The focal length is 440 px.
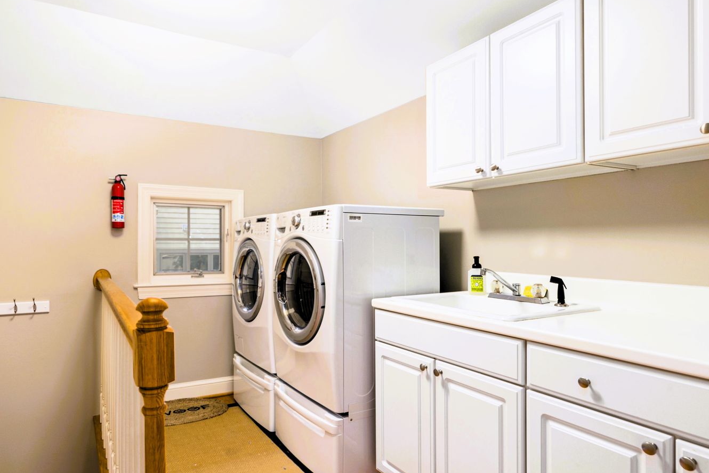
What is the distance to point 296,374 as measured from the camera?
2.39 meters

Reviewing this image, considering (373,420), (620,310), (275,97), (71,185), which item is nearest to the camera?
(620,310)

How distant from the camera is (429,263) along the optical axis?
2.41 meters

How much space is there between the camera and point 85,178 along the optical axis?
2756 millimetres

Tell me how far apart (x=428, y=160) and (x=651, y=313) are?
3.62 ft

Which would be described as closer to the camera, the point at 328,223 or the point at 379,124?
the point at 328,223

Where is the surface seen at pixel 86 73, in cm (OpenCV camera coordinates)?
(-171, -104, 261)

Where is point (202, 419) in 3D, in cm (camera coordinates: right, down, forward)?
(-103, 122, 282)

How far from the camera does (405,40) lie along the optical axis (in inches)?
98.8

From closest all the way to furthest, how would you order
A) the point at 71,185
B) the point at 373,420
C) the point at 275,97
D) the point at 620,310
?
the point at 620,310 → the point at 373,420 → the point at 71,185 → the point at 275,97

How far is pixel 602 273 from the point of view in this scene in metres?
1.94

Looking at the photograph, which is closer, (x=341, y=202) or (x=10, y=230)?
(x=10, y=230)

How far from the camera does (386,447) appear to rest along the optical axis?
2041 mm

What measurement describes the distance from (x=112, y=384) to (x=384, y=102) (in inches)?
92.5

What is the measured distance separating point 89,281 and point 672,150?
10.1ft

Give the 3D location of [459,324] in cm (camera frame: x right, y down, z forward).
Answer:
(38, 33, 169)

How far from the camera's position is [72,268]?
2.69m

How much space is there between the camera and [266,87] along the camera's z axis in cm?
324

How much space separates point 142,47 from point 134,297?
167cm

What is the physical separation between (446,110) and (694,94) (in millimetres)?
970

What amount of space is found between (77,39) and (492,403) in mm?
2887

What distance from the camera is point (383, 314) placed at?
6.81 ft
